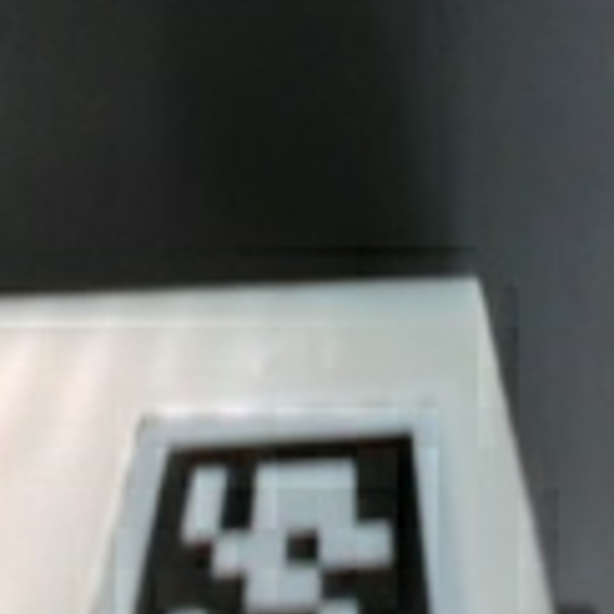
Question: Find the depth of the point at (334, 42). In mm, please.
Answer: 85 mm

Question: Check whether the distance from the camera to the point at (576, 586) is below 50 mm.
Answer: nope

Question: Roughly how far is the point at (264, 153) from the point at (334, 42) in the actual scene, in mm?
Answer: 10 mm

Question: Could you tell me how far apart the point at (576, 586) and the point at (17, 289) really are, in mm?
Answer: 69 mm

